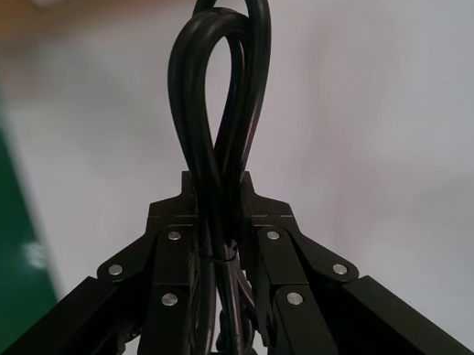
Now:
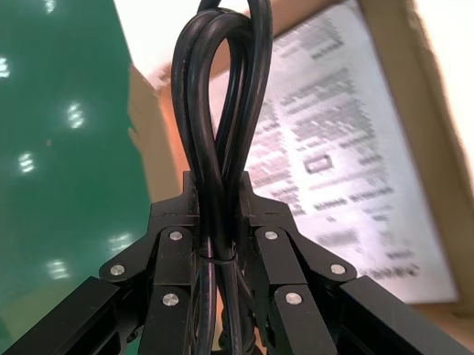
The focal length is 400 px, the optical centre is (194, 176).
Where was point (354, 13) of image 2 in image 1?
out of view
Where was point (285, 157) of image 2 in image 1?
out of view
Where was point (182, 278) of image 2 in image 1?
on the gripper
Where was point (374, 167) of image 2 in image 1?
out of view
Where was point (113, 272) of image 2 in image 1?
on the gripper
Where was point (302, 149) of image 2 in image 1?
out of view
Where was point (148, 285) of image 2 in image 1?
on the gripper
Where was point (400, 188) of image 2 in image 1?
out of view
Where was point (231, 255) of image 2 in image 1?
moved
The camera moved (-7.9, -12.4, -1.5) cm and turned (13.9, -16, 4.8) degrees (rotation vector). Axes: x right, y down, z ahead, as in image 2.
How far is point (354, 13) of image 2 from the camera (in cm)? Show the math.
In image 1: out of view, so can't triangulate
Depth by eye ≈ 26.6 cm
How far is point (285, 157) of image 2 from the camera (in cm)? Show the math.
In image 1: out of view, so can't triangulate
Depth by eye ≈ 31.3 cm
